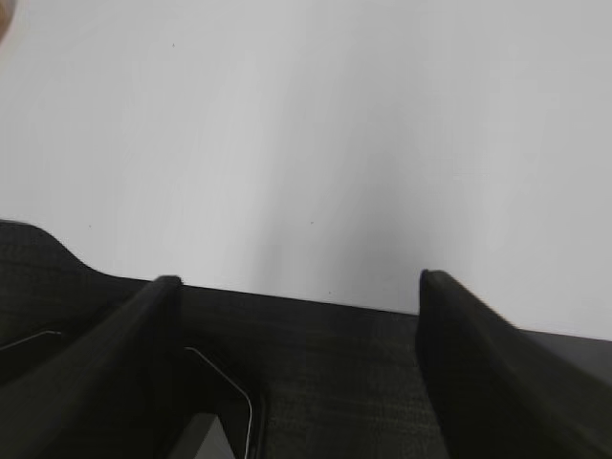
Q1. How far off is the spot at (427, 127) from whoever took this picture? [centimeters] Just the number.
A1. 30.5

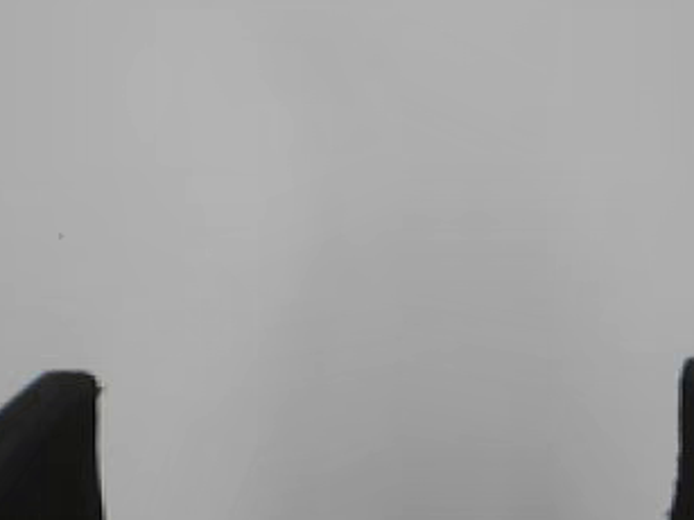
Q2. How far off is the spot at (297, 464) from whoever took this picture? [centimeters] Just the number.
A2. 35.3

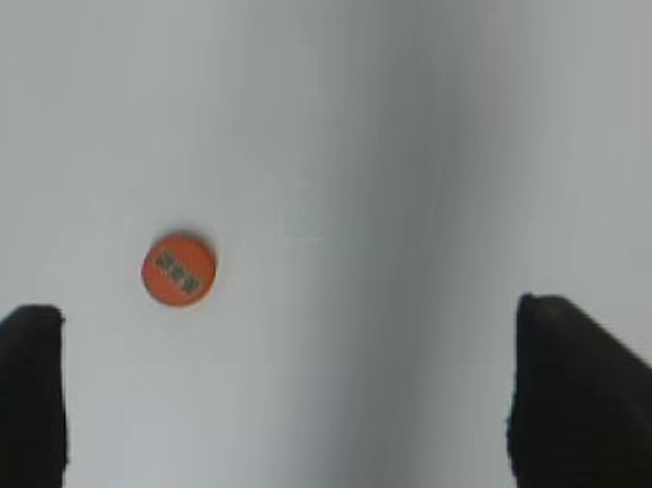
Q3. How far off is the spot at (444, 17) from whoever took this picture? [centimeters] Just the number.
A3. 36.8

